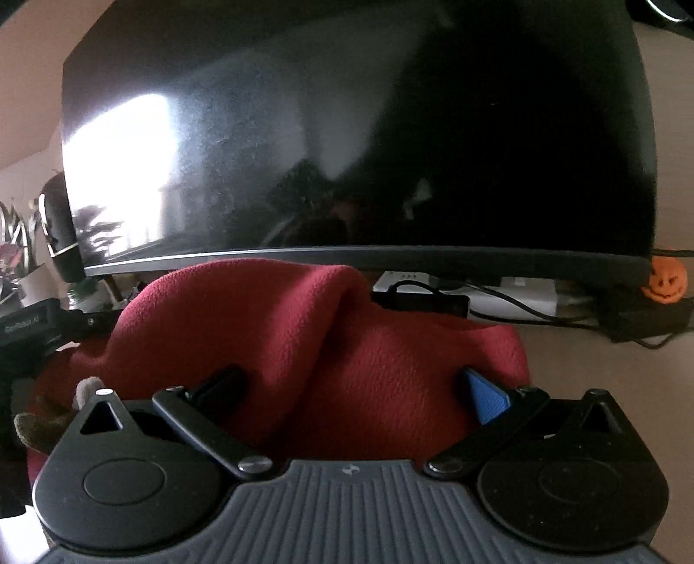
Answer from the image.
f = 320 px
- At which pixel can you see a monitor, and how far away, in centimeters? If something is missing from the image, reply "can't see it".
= (x=347, y=130), 19.6 centimetres
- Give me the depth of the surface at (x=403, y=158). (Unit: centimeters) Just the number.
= 19.0
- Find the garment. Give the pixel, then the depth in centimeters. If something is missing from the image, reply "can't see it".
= (x=304, y=347), 13.3 centimetres
